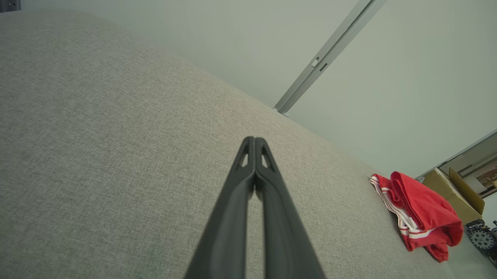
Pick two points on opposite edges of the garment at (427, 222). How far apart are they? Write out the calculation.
Actual span ≈ 21.5 cm
Edges: (399, 173), (447, 258)
Span in the image = √((447 − 399)² + (258 − 173)²) = 98 px
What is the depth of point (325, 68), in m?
0.689
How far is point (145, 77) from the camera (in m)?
0.272
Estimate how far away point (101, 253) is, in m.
0.132
